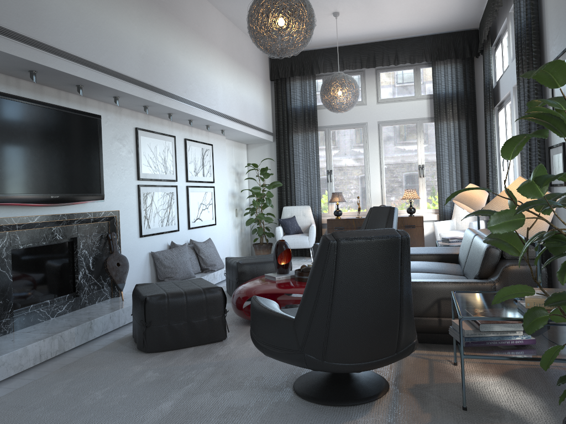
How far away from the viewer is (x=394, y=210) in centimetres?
533

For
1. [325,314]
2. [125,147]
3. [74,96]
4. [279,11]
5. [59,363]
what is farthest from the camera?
[125,147]

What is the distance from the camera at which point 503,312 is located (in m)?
2.20

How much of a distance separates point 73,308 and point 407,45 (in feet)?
19.3

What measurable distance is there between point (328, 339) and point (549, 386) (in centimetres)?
117

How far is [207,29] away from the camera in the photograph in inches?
224

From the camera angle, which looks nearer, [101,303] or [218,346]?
[218,346]

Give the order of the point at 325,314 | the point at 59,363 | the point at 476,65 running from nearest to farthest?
the point at 325,314, the point at 59,363, the point at 476,65

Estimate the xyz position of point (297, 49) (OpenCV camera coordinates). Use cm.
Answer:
(11, -107, 367)

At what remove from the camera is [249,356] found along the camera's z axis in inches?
118

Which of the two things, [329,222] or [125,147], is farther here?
[329,222]

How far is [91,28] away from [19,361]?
2.34m

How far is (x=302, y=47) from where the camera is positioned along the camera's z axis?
3694 millimetres

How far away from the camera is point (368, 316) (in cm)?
205

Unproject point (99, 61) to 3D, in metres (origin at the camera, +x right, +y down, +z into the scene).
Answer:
(-1.39, -0.99, 3.70)

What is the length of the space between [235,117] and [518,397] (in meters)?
4.92

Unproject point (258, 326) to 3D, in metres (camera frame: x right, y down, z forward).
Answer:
(-0.12, 0.66, 2.40)

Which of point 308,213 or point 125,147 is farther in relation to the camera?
point 308,213

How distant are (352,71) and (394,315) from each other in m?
6.21

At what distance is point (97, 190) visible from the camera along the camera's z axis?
4.03m

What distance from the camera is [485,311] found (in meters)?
2.24

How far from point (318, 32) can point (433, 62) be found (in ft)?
5.86

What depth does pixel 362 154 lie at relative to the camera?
25.4 ft
